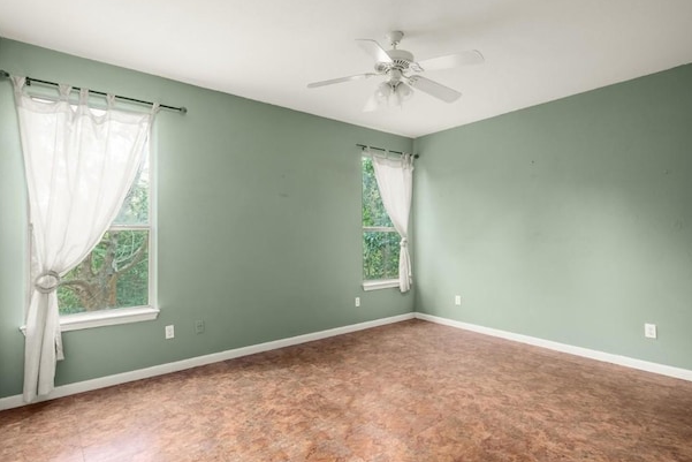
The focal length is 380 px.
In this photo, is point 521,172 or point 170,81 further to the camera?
point 521,172

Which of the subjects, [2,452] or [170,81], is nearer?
[2,452]

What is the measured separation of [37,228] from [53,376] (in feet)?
3.56

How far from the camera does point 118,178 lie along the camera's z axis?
3120 millimetres

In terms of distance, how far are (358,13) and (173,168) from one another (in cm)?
212

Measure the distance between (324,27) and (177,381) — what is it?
3.00 metres

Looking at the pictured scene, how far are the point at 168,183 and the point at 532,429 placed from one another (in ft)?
11.2

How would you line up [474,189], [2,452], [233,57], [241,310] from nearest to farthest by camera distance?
[2,452] → [233,57] → [241,310] → [474,189]

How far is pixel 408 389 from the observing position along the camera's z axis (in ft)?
9.76

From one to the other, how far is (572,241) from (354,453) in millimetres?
3134

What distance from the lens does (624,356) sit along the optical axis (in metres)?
3.51

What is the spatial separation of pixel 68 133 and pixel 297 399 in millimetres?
2689

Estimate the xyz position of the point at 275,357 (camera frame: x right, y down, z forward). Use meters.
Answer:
(-0.70, 1.27, 3.75)

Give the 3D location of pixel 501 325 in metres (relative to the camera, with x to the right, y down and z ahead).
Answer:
(1.86, 1.13, 4.49)

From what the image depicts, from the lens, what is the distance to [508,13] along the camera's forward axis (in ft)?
7.98

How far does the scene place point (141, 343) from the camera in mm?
3212

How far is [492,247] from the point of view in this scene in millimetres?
4620

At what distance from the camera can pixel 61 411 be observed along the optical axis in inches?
103

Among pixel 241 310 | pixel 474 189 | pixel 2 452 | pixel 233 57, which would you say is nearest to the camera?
pixel 2 452

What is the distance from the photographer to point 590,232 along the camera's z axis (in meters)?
3.77

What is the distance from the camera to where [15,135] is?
2713 mm

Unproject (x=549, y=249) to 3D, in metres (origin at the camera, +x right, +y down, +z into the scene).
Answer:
(2.21, 0.20, 4.08)
